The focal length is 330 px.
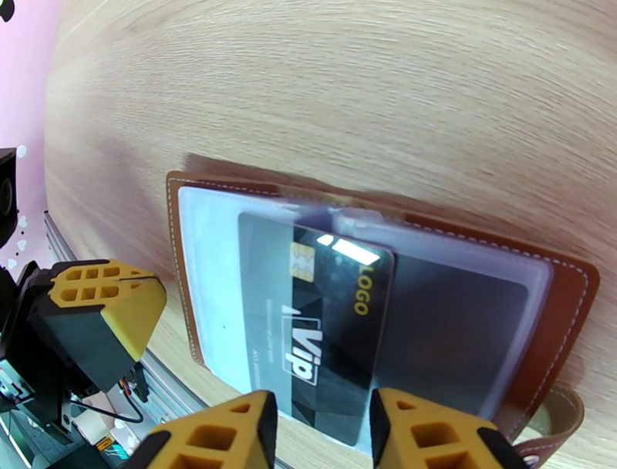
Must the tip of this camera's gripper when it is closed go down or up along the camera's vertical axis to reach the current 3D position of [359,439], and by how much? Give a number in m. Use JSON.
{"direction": "down", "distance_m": 0.027}

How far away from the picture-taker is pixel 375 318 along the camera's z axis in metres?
0.090

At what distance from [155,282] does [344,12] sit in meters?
0.145

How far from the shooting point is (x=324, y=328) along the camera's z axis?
3.94 inches

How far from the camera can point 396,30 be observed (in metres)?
0.073

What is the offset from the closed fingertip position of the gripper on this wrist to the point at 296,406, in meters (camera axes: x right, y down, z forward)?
(-0.012, 0.018, 0.030)

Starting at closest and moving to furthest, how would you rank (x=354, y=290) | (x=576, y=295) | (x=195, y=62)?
(x=576, y=295), (x=354, y=290), (x=195, y=62)

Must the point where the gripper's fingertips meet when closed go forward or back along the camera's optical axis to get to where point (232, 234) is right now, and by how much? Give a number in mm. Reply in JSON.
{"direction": "forward", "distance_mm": 20}

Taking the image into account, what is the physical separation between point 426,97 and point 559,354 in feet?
0.261

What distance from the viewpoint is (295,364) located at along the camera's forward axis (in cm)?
11.3

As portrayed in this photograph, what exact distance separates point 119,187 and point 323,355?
0.169 m

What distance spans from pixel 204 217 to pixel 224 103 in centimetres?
4.4

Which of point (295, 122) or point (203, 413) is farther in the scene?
point (295, 122)

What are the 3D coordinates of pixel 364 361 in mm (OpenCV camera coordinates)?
(13, 37, 96)

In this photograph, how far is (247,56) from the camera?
10.0cm

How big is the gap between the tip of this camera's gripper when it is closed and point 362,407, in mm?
19

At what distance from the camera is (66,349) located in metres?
0.111

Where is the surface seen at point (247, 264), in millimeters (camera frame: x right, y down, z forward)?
(-25, 7, 110)

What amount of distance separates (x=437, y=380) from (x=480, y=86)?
0.082 m

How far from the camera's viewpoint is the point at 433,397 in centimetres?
8.7

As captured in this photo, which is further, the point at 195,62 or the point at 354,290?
the point at 195,62

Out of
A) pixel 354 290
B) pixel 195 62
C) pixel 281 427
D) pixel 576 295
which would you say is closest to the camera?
pixel 576 295

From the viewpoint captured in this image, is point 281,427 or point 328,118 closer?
point 328,118

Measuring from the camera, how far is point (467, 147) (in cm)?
7.4

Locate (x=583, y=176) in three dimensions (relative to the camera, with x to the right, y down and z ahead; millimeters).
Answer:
(65, -16, 58)

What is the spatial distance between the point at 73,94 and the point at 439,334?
342 mm

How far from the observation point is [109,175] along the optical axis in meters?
0.186
